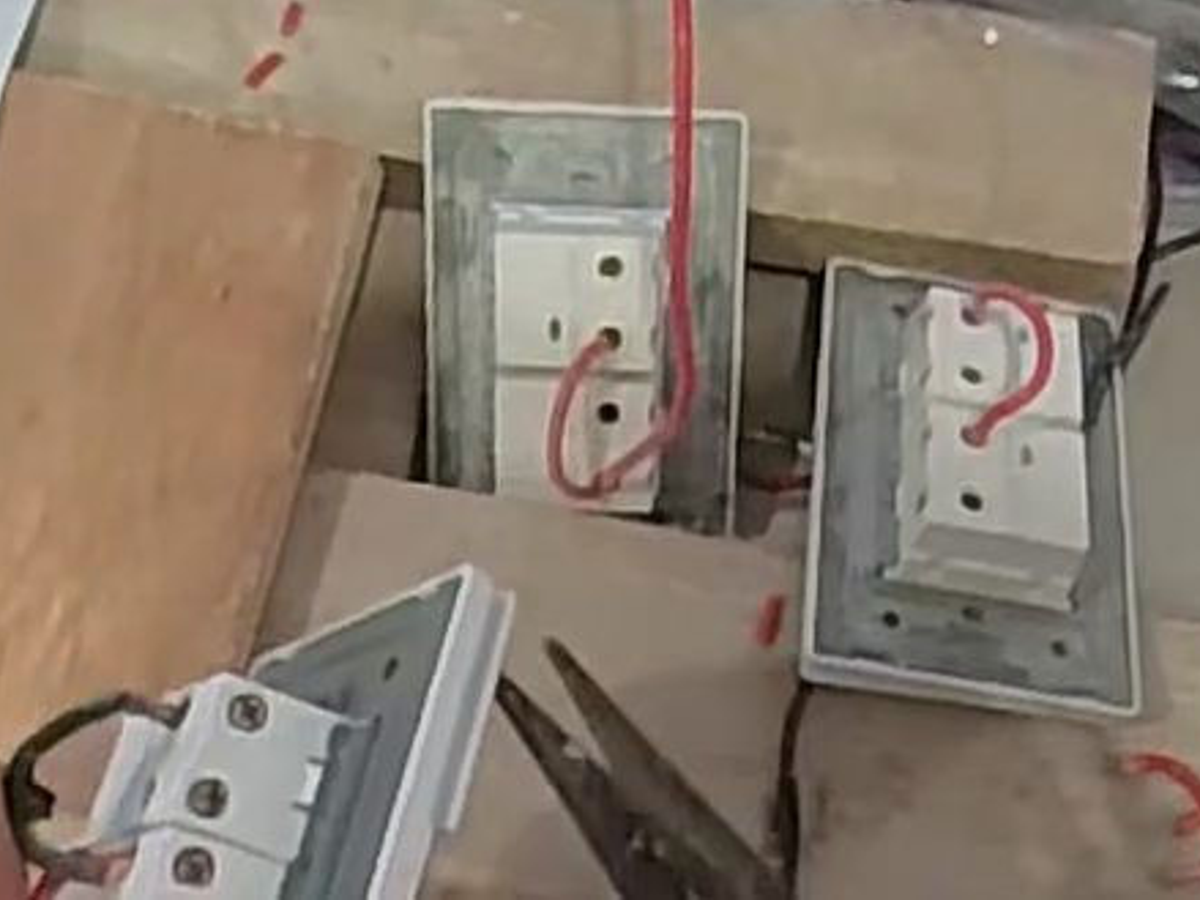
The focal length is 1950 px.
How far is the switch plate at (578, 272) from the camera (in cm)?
47.2
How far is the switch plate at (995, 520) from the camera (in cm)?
46.0
